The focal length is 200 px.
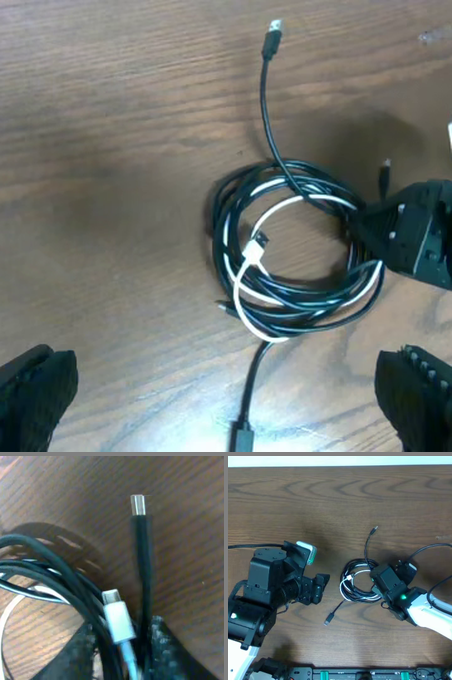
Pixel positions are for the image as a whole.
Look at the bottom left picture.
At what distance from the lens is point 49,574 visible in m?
0.108

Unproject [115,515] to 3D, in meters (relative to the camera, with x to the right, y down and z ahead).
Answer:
(0.002, -0.028, 0.106)

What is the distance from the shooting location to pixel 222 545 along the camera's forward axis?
86 millimetres

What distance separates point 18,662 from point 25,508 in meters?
0.107

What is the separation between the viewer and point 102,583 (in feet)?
0.368

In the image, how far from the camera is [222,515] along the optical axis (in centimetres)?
8.5

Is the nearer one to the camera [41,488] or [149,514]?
[149,514]

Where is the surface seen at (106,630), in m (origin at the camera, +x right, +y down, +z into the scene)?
(-0.002, 0.028, 0.090)

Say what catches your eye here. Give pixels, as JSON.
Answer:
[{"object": "black cable", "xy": [142, 568]}, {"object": "white cable", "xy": [117, 623]}]

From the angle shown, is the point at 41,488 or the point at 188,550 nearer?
the point at 188,550

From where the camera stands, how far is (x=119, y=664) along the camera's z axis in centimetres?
9.0

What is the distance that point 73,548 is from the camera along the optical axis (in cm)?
11.9

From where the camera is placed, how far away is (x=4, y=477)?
139 millimetres

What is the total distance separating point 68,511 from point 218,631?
10.1 cm

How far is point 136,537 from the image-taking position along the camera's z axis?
0.102 meters

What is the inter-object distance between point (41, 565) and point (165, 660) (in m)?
0.081

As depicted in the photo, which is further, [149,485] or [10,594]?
[10,594]
